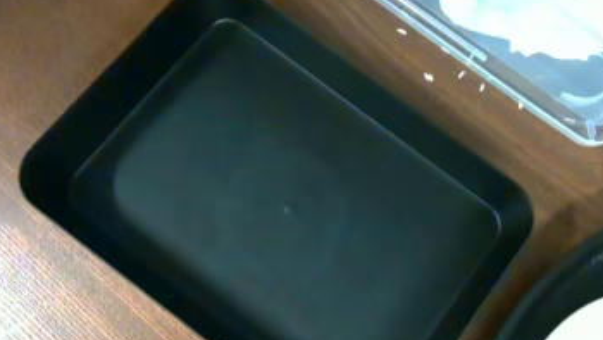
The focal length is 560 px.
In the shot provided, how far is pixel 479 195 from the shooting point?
369mm

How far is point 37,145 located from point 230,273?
13.7cm

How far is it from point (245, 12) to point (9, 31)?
0.543ft

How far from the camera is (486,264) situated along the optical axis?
0.356m

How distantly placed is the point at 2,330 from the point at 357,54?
29.2cm

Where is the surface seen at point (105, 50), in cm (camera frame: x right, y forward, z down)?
(-13.4, 42.4, -8.2)

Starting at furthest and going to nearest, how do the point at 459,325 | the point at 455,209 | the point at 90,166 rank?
the point at 90,166 → the point at 455,209 → the point at 459,325

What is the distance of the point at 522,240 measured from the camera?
344 millimetres

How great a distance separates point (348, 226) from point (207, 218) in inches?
3.67

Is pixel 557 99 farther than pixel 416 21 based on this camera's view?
No

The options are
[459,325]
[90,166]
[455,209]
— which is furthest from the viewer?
[90,166]

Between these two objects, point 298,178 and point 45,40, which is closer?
point 298,178

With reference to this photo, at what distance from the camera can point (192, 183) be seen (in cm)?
39.1

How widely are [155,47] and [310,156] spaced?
12.4 centimetres

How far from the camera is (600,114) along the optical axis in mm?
372

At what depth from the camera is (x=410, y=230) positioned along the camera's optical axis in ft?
1.215

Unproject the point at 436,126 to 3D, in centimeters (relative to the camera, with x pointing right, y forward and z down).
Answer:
(8.9, 36.2, -2.8)

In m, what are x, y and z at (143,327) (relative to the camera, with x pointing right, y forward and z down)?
(-0.098, 0.368, 0.099)

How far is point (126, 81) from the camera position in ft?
1.286

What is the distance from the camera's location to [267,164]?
15.36 inches

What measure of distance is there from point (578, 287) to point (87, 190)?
1.090 ft

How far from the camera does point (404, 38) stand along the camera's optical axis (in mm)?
410
